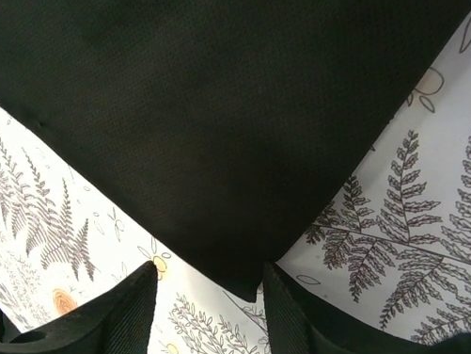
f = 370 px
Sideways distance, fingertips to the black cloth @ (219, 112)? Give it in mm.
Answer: Right by 4 millimeters.
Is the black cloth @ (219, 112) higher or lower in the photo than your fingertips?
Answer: Higher.
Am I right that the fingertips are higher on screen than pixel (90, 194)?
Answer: No.
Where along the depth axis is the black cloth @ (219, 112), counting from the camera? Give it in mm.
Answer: 130 millimeters.
